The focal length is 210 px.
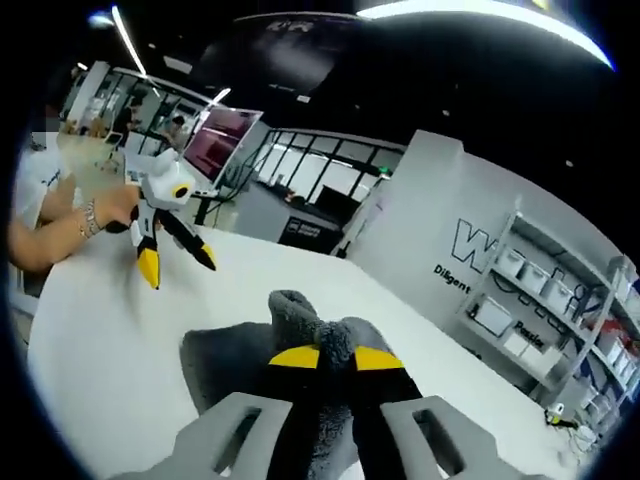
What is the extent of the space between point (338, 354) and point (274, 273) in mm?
503

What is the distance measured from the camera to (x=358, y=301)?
2.282ft

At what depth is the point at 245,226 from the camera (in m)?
2.791

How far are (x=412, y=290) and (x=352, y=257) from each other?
0.941 metres

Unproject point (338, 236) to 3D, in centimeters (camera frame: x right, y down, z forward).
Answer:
(9.2, -16.9, 278.6)

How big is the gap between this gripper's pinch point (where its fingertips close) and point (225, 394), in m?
0.174

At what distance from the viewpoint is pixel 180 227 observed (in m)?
0.291

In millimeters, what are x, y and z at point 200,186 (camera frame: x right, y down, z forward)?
(-338, -162, 454)

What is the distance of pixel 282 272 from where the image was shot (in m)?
0.606

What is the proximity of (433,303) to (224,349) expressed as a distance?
257.1cm

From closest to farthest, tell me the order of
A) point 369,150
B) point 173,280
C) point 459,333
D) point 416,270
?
1. point 173,280
2. point 459,333
3. point 416,270
4. point 369,150

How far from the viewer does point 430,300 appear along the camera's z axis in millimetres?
2355

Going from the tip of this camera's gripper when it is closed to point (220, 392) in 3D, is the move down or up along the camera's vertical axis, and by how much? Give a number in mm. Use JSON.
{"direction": "down", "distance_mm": 105}

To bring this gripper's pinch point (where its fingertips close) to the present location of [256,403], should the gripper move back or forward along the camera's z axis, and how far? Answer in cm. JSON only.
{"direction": "back", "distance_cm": 7.4}

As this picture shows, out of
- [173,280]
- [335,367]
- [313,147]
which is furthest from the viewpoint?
[313,147]

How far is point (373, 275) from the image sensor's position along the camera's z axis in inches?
109.07

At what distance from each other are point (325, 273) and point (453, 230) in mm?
2168

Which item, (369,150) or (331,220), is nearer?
(331,220)

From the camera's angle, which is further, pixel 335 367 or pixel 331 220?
pixel 331 220

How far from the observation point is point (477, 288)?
5.100ft

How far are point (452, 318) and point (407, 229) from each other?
126.5 cm

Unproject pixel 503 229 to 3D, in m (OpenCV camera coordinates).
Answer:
(2.056, -0.238, 1.913)

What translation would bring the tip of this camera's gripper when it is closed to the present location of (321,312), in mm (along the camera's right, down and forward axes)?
(-36, 101, 380)

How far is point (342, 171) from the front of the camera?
4.127 metres

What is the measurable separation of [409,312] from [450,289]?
5.793 ft

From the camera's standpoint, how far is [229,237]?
2.052 ft

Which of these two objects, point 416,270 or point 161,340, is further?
point 416,270
